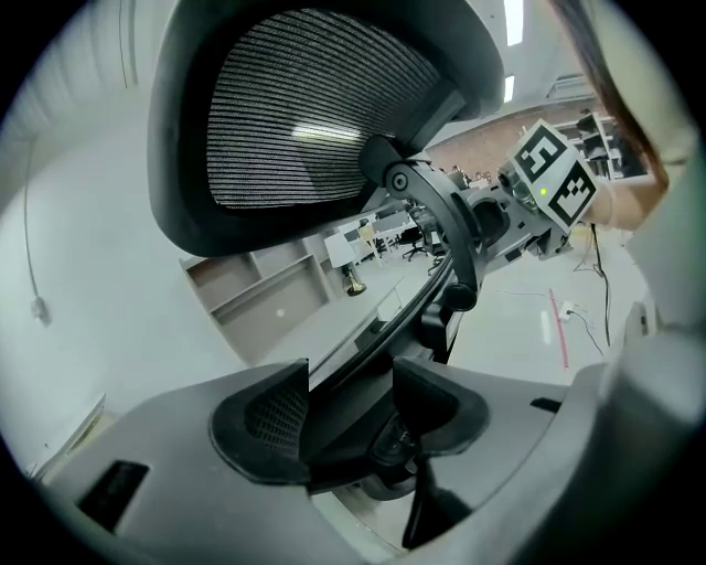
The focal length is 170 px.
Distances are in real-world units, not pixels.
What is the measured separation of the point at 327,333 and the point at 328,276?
16.54 inches

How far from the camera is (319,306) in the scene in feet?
3.509

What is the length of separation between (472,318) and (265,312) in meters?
1.711

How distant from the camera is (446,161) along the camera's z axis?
381.5 centimetres

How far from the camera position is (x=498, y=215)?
0.170m

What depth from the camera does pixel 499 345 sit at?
983mm

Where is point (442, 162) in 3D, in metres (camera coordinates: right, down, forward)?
(2.615, -3.444, 3.885)

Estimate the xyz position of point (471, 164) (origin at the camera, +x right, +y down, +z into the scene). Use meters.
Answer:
(3.245, -3.180, 3.421)

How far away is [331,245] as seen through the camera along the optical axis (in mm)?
949

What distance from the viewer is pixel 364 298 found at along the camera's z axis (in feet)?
3.113

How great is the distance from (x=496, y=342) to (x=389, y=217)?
2.607m

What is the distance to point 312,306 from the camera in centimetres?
104.4

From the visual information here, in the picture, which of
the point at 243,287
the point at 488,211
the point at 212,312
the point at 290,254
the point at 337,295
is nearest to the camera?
the point at 488,211

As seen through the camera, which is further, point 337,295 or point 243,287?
point 337,295

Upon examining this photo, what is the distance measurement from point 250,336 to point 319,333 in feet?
1.261

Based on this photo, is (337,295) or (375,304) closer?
(375,304)

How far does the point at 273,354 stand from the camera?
74.7cm
